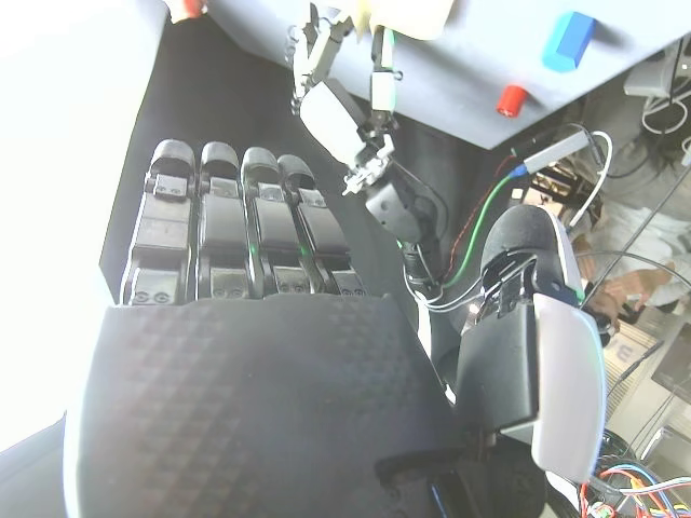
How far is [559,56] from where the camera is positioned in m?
0.269

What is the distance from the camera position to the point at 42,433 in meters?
0.594
